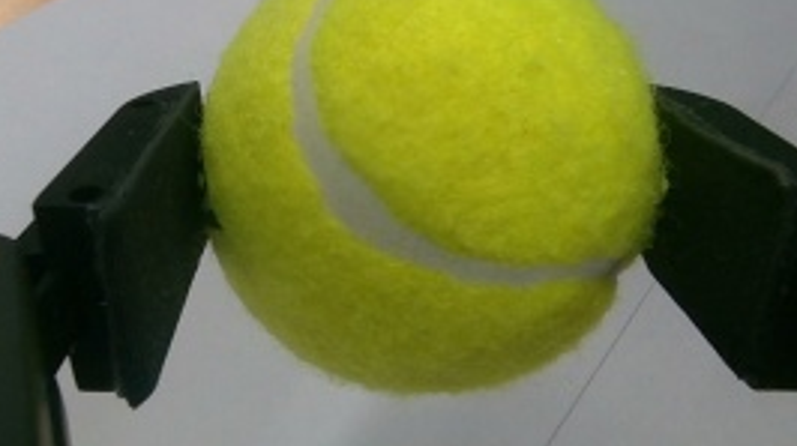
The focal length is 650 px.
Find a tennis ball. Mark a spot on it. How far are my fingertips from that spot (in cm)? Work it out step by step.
Where the fingertips would meet: at (405, 157), depth ≈ 10.8 cm
Tennis ball: at (432, 148), depth ≈ 8.2 cm
Forward = object depth - fingertip depth = 8.2 - 10.8 = -2.6 cm
Right of the fingertips ≈ 0.2 cm
Down from the fingertips ≈ 0.0 cm
Total distance = sqrt(forward^2 + right^2 + down^2) = sqrt((-2.6)^2 + 0.2^2 + 0.0^2) = 2.6 cm
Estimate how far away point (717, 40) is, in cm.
35.4
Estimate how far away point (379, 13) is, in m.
0.087
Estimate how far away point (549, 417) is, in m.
0.226
